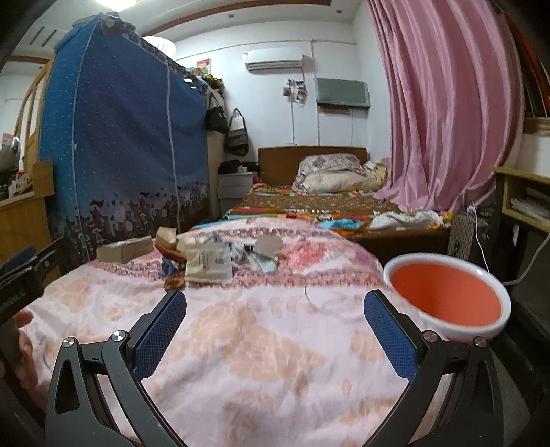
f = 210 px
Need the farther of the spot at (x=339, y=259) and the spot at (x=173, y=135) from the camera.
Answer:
the spot at (x=173, y=135)
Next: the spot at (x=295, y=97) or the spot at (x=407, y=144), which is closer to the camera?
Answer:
the spot at (x=407, y=144)
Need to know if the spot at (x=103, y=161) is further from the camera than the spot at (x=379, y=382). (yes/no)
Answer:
yes
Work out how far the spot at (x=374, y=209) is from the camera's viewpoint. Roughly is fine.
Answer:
1.2 m
